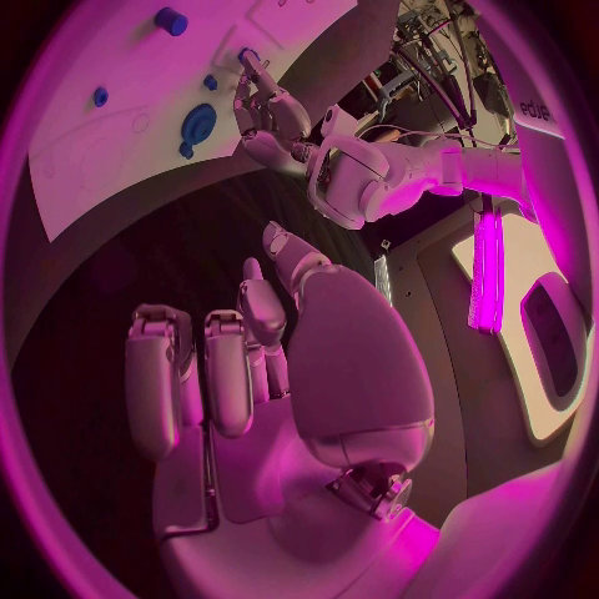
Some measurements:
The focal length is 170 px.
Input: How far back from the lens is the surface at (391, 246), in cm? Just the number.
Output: 266.3
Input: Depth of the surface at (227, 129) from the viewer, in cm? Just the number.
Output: 26.3
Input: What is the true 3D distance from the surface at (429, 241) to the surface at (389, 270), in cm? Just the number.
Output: 77.0
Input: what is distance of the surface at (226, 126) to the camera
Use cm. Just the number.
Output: 25.3
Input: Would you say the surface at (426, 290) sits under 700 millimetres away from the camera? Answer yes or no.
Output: No.
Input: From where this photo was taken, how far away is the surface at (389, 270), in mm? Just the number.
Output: 2458
